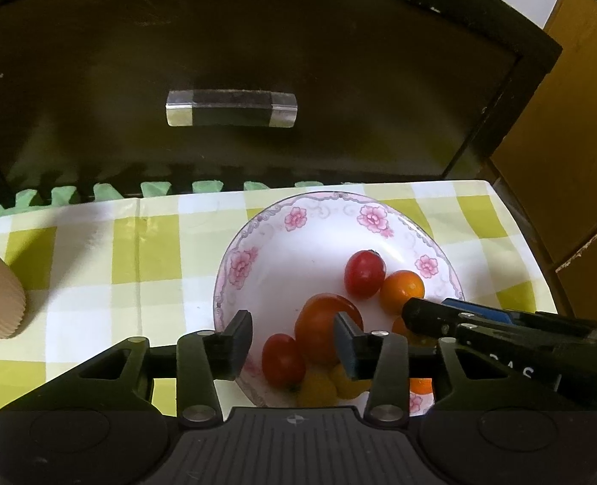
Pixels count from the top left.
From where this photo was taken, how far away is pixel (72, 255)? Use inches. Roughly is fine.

It's about 8 in away.

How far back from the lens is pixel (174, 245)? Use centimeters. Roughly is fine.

It's roughly 24 cm from the lens.

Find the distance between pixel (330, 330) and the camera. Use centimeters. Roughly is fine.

It's 18 cm away.

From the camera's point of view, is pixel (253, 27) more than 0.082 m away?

Yes.

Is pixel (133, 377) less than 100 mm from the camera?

Yes.

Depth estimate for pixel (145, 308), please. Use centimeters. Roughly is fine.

Estimated at 21 cm.

